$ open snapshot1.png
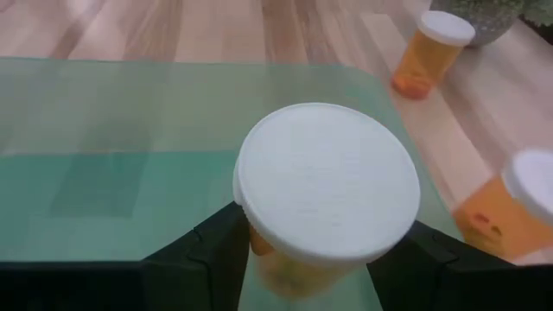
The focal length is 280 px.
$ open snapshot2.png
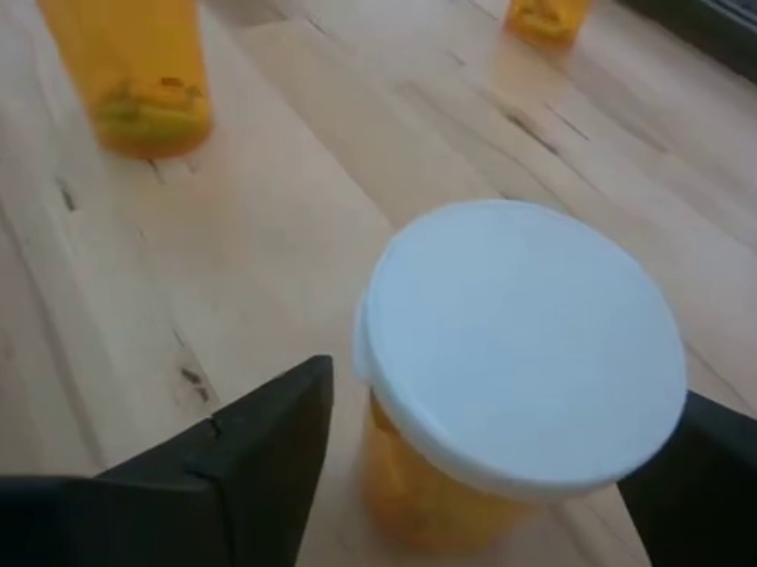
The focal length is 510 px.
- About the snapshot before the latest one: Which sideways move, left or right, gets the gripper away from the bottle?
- left
